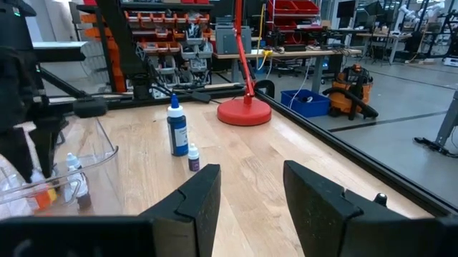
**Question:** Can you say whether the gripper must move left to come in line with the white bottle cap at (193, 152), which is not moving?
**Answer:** Yep

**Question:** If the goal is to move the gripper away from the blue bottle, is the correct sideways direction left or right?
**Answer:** Right

